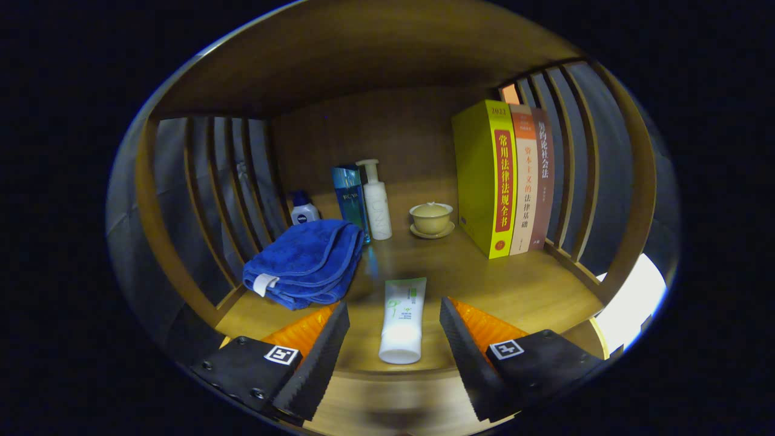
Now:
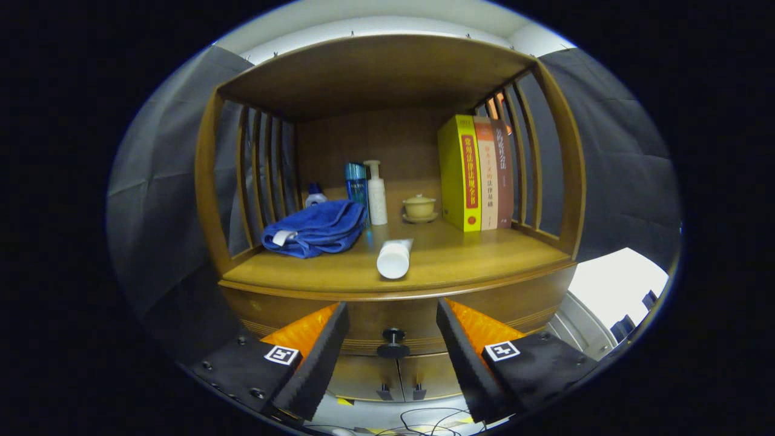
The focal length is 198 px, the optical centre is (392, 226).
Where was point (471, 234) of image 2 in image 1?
[497, 263]
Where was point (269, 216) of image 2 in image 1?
[247, 243]
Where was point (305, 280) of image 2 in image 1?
hidden
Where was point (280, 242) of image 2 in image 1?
[260, 291]
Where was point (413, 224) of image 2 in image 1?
[424, 240]
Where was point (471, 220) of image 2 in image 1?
[499, 245]
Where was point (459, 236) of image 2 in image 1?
[482, 266]
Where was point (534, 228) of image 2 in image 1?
[573, 259]
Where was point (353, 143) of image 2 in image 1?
[343, 135]
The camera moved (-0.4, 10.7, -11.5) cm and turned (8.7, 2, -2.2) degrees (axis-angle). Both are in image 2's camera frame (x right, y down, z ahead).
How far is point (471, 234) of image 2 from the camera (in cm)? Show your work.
Same point in image 1: (497, 263)
Lens distortion: too large to triangulate
Depth ≈ 39.8 cm
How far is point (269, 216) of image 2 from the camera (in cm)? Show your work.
Same point in image 1: (247, 243)
Lens distortion: too large to triangulate
Depth ≈ 42.2 cm
